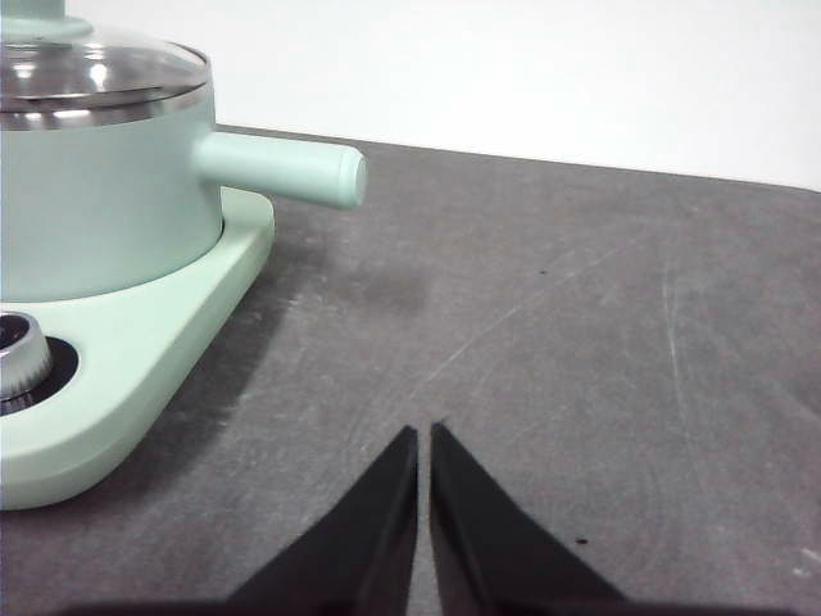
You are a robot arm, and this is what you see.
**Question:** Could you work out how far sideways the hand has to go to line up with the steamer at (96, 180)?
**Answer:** 14.3 cm left, approximately.

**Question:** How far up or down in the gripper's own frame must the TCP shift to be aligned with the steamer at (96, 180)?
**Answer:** Shift 3.1 cm up.

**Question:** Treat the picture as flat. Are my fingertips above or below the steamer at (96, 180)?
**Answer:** In the picture, the fingertips are below the steamer at (96, 180).

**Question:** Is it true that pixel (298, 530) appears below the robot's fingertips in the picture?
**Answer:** Yes.

